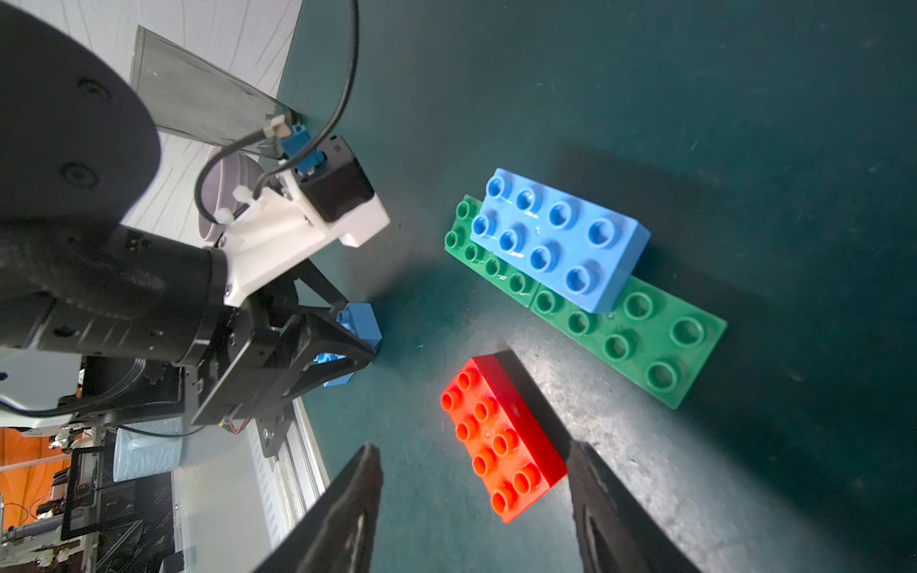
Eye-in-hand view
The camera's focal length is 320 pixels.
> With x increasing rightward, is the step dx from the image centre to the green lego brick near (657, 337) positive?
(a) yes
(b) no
a
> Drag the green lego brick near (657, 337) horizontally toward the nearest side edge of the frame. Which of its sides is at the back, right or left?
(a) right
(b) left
b
